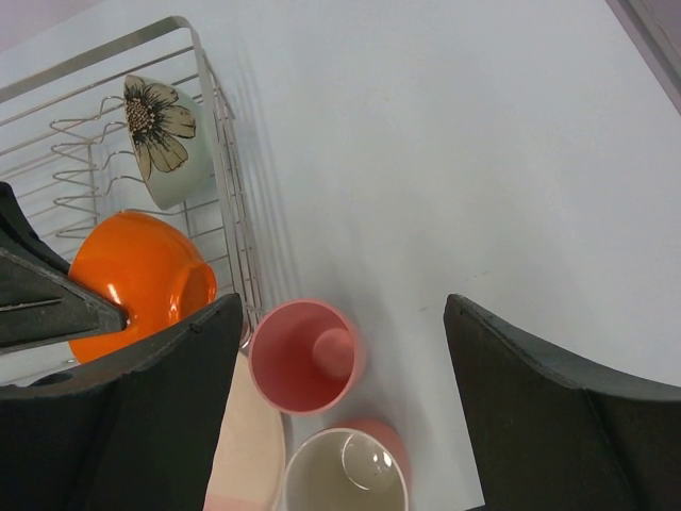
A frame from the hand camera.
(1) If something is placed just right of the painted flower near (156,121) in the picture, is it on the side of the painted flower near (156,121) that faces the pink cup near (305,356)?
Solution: yes
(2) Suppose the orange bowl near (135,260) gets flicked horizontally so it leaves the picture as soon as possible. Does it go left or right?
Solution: left
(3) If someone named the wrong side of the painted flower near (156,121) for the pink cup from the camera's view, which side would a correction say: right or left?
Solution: right
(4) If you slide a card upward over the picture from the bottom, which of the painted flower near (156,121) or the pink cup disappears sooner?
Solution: the pink cup
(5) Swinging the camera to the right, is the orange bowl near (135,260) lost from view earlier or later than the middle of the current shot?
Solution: earlier
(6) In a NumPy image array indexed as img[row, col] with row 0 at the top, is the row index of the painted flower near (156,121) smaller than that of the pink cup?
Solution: yes
